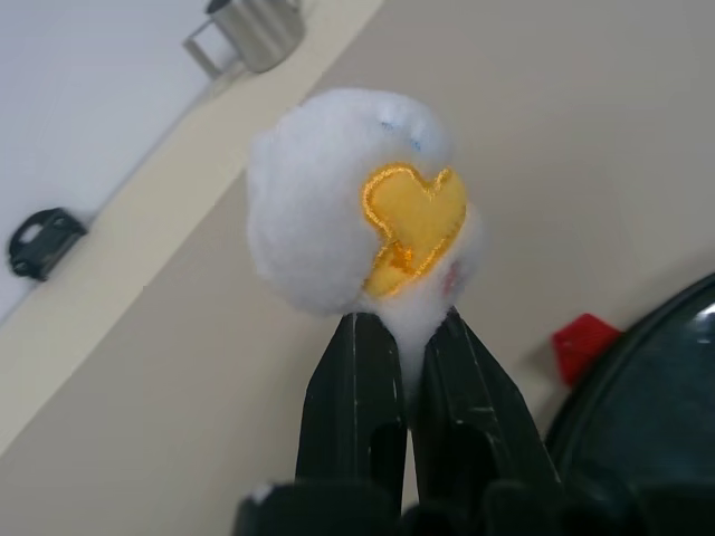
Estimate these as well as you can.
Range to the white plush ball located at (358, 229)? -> roughly 8 centimeters
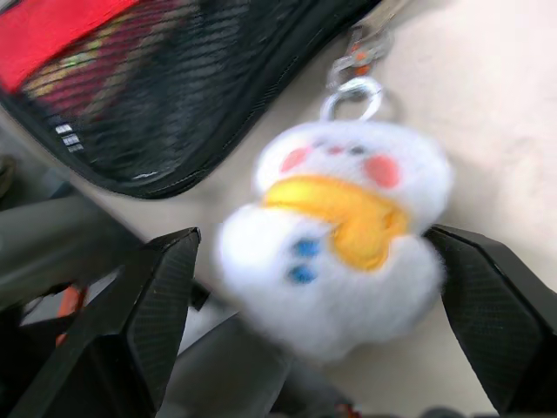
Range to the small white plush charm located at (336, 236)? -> roughly 8 centimeters
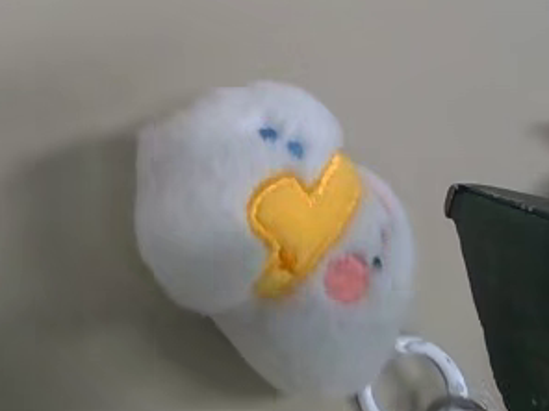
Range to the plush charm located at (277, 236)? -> roughly 14 centimeters
